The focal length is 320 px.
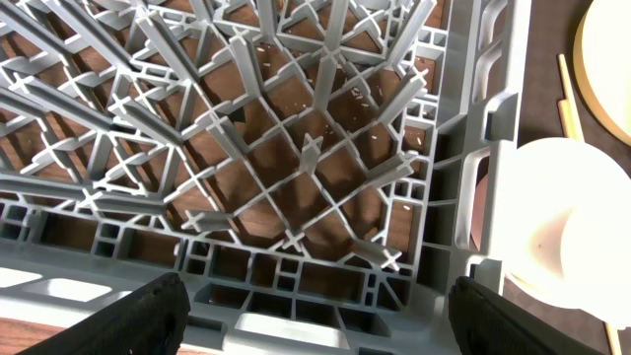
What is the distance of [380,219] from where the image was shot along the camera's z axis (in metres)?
0.262

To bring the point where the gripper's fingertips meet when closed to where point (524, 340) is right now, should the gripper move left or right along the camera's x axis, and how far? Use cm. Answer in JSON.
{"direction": "right", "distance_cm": 4.2}

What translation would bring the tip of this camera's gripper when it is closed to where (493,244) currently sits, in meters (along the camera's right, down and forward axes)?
(0.095, 0.002, 0.075)

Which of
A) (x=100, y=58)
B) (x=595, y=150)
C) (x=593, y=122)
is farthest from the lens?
(x=593, y=122)

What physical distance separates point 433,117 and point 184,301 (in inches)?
9.26

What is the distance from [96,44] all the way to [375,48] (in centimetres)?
21.2

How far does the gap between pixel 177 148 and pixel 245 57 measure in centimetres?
9.6

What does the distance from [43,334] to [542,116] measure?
43.7 centimetres

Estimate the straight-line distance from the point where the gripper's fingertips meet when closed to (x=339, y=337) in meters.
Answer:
0.109

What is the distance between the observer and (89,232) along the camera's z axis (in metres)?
0.242

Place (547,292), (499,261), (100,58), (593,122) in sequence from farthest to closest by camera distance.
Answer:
(593,122)
(100,58)
(547,292)
(499,261)

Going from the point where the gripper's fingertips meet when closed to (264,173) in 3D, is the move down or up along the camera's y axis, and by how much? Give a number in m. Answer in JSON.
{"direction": "up", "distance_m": 0.038}

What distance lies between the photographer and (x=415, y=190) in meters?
0.263

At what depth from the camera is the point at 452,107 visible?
0.241m

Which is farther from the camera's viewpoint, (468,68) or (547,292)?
(468,68)

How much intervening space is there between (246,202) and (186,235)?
50mm

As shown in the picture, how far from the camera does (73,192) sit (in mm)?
218

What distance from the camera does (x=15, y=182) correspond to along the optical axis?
17.4 centimetres

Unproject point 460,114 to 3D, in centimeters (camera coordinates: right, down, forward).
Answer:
(10.2, -4.5, 22.9)

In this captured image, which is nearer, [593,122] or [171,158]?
[171,158]

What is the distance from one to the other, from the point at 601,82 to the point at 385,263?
27.1 centimetres

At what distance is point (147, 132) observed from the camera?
208mm

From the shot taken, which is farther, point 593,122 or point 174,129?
point 593,122

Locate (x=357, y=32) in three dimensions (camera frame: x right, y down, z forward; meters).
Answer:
(0.034, -0.125, 0.273)

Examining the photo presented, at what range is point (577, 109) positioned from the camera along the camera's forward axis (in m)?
0.287

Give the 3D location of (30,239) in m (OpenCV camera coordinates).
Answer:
(-0.209, 0.044, 0.229)

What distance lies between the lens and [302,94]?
27.0 centimetres
